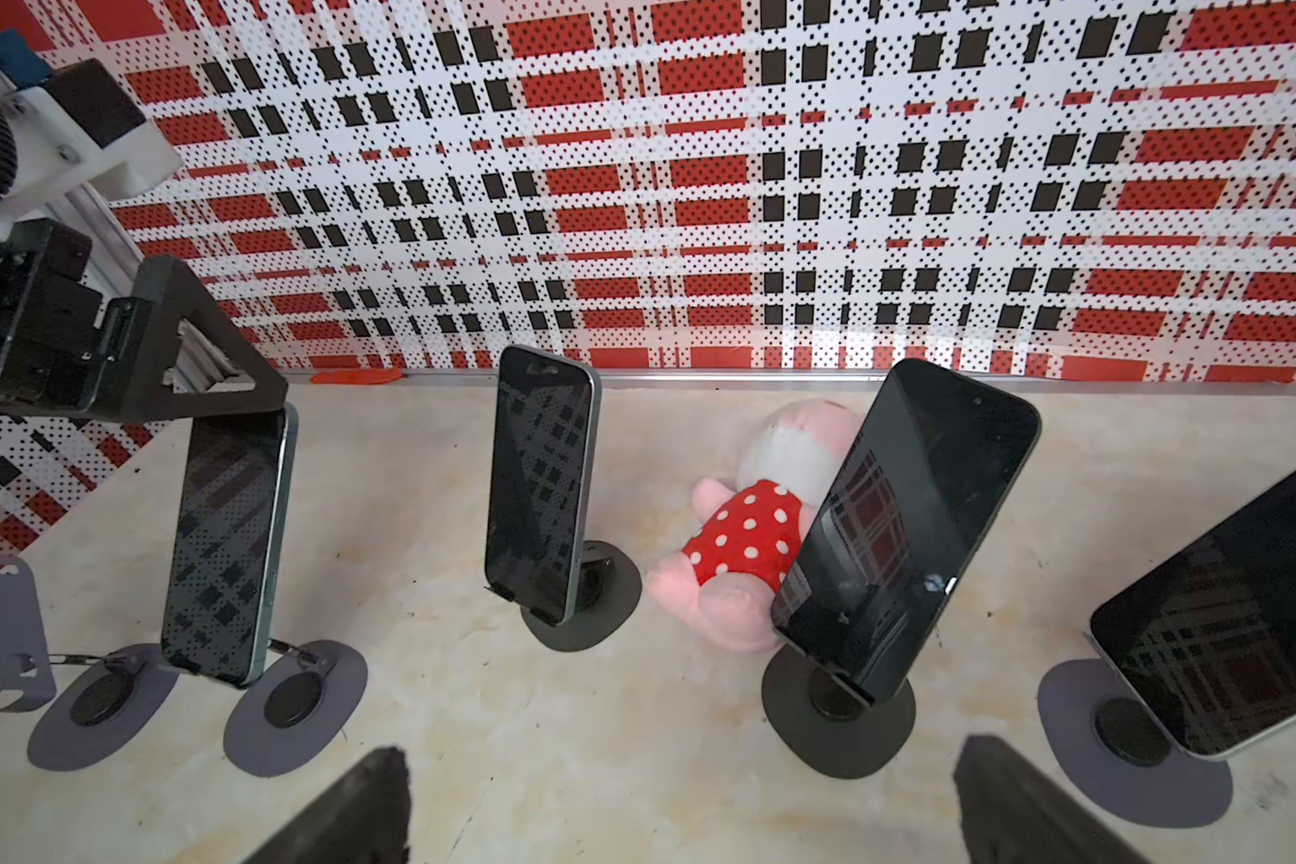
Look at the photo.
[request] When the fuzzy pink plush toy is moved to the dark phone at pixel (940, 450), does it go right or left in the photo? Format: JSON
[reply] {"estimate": "right"}
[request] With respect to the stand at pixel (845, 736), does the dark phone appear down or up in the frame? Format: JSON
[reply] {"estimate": "up"}
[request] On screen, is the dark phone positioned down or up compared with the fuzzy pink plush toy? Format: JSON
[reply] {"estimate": "up"}
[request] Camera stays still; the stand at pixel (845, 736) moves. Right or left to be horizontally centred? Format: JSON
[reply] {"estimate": "left"}
